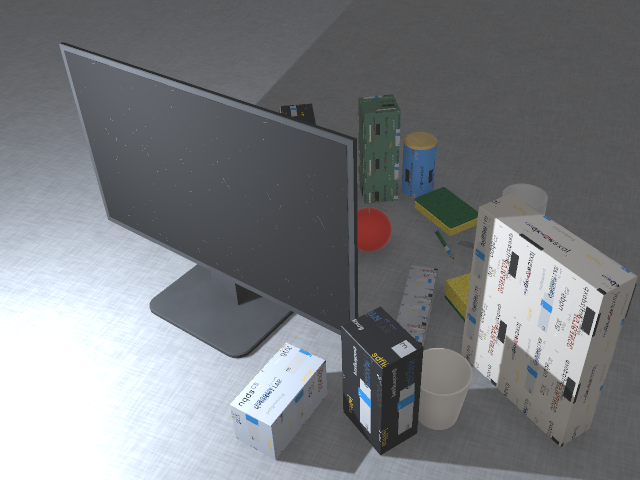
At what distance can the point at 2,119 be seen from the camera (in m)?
1.78

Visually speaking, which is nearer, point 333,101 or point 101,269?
point 101,269

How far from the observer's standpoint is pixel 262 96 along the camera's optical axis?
5.984 ft

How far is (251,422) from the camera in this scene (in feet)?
3.10

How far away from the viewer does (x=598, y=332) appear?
2.735 feet

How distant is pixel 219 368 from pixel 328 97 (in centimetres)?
92.0

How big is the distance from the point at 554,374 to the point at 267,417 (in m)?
0.38

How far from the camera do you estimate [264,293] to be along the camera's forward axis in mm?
1108

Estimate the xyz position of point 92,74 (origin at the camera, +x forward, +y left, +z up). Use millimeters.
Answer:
(1075, 346, 252)

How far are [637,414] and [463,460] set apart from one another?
0.871 ft

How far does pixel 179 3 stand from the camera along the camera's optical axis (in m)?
2.39

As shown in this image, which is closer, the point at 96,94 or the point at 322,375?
the point at 322,375

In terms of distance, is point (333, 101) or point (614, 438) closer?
point (614, 438)

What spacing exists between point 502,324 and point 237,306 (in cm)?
44.8

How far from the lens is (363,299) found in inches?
47.64

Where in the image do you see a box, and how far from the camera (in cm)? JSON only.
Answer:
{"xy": [379, 148], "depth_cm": 135.5}

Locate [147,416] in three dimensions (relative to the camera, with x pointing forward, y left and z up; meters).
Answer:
(1.032, 0.252, -0.258)

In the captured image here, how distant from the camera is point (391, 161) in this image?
1.38 metres

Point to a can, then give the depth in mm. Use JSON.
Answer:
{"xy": [419, 164], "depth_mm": 1383}
